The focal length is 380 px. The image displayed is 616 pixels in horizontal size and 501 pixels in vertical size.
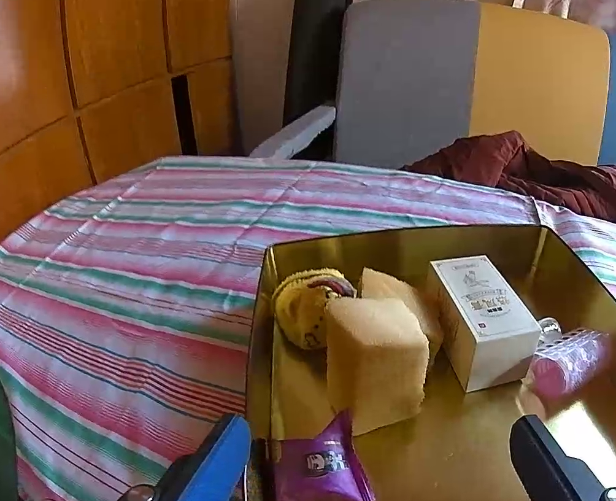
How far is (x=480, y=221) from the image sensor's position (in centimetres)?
43.2

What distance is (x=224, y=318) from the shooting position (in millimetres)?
336

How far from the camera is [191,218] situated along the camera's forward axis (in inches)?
20.28

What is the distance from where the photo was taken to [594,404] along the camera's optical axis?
203 millimetres

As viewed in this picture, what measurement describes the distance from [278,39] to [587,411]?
4.755 ft

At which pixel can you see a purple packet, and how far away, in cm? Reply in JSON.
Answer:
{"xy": [323, 466], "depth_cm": 17.3}

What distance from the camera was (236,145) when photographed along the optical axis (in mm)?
1471

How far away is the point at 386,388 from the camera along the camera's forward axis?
0.195 m

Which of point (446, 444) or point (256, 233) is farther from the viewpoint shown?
point (256, 233)

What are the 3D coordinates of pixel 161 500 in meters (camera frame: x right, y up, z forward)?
(-0.037, -0.055, 0.069)

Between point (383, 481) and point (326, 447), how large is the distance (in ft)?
0.155

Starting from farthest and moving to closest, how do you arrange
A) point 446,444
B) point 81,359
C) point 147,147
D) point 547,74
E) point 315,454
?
1. point 147,147
2. point 547,74
3. point 81,359
4. point 446,444
5. point 315,454

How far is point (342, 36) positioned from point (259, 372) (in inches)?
40.91

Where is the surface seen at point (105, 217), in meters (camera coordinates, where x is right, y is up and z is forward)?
(-0.344, 0.068, 0.575)

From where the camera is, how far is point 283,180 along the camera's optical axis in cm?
58.0

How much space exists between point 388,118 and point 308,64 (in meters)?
0.319

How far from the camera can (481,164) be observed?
595mm

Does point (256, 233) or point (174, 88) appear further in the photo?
point (174, 88)
